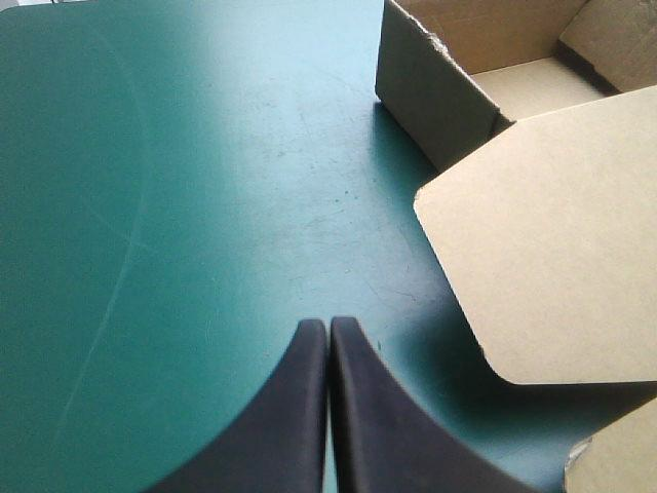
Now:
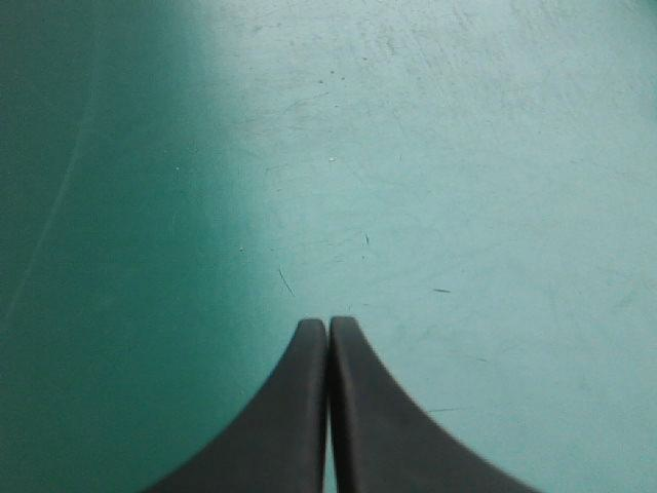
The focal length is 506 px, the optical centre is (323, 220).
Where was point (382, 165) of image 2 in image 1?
[391, 276]
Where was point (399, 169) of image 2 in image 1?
[407, 280]
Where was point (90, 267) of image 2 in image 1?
[135, 370]
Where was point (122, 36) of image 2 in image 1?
[167, 161]
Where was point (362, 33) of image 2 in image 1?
[372, 157]
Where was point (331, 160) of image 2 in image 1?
[346, 271]
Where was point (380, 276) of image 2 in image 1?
hidden
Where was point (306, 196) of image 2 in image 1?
[325, 304]
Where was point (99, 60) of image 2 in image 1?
[147, 182]
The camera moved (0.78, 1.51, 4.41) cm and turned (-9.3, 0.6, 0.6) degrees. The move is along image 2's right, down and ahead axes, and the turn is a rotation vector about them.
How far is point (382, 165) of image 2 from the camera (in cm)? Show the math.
Match in image 1: (391, 276)
Lens distortion: small
Corrected for the turn = (391, 276) rotated by (9.3, -0.6, -0.6) degrees = (385, 193)
Disparity in y = 193 - 165 = 28 px
Pixels from centre = 193 - 220 = -27 px
Depth = (focal length * move down - pixels from centre * move ahead) / disparity = (506 * 1.51 - (-27) * 4.41) / 28 = (764.06 - (-119.07)) / 28 = 883.13 / 28 = 31.5 cm
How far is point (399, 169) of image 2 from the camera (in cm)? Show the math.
Match in image 1: (407, 280)
Lens distortion: small
Corrected for the turn = (407, 280) rotated by (9.3, -0.6, -0.6) degrees = (401, 197)
Disparity in y = 197 - 169 = 28 px
Pixels from centre = 197 - 220 = -23 px
Depth = (focal length * move down - pixels from centre * move ahead) / disparity = (506 * 1.51 - (-23) * 4.41) / 28 = (764.06 - (-101.43)) / 28 = 865.49 / 28 = 30.9 cm
